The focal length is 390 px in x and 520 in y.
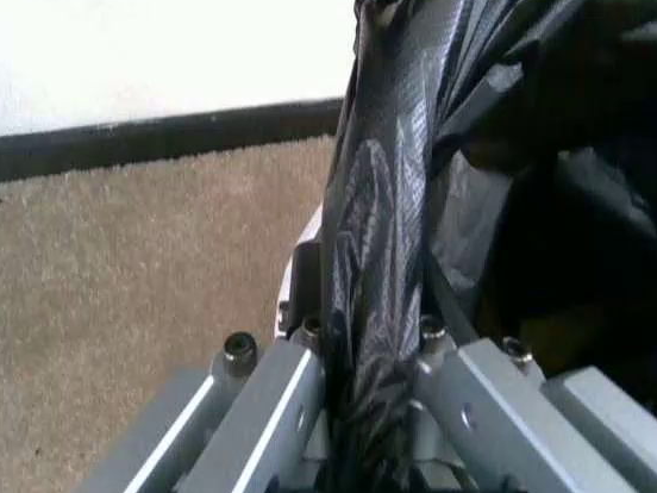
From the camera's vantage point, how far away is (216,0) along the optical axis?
1.069ft

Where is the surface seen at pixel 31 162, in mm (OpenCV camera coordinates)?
(-308, -65, 382)

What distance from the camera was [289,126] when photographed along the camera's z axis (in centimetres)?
48.9

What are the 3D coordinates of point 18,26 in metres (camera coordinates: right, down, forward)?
(-0.239, -0.127, 0.282)

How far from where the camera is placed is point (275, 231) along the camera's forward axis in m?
0.468

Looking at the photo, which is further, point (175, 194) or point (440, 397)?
point (175, 194)

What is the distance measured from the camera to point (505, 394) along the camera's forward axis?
7.3cm

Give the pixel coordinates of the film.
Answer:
(385, 303)

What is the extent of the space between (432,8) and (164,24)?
1.004 feet

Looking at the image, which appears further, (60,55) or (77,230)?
(77,230)

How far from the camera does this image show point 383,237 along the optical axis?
9.0 centimetres

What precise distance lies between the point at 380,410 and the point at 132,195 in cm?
41.7

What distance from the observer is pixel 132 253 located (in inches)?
16.12

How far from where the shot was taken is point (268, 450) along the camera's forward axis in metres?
0.067

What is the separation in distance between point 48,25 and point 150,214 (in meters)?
0.173

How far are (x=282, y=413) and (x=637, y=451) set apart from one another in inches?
2.37

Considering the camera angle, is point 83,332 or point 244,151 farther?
point 244,151

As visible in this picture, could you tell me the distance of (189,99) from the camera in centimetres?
40.5
